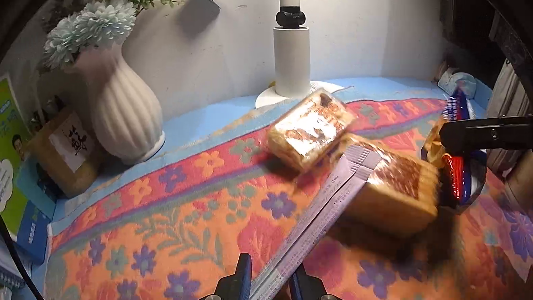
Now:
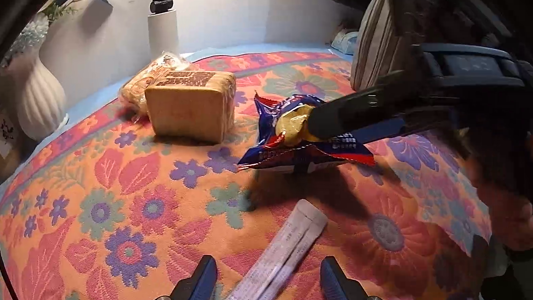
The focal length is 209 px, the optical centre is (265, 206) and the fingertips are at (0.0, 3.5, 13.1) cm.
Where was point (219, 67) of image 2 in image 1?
[371, 117]
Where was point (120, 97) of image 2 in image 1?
[262, 139]
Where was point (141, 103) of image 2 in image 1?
[304, 161]
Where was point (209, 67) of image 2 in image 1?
[364, 117]
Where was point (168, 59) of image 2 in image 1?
[328, 101]
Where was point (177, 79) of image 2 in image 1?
[381, 172]
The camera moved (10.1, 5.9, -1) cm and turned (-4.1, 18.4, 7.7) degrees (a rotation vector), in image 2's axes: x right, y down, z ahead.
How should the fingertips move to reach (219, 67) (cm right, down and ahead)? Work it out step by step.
Same point in image 1: (371, 117)
Lens distortion: too large to triangulate
Estimated depth ≈ 23.5 cm
Right of the camera ≈ -6.4 cm
Down from the camera ≈ -19.1 cm
From the fingertips = (right, down, depth) − fingertips = (-6.4, -19.1, 23.5) − (0.0, 3.5, 13.1) = (-6.4, -22.6, 10.4) cm
Between the fingers? no
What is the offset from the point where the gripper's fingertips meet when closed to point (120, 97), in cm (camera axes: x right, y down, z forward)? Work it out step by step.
Same point in image 1: (262, 139)
Lens distortion: too large to triangulate
Estimated depth ≈ 16.8 cm
Right of the camera ≈ -16.4 cm
Down from the camera ≈ -12.2 cm
From the fingertips = (right, down, depth) − fingertips = (-16.4, -12.2, 16.8) − (0.0, 3.5, 13.1) = (-16.4, -15.7, 3.7) cm
Between the fingers? no
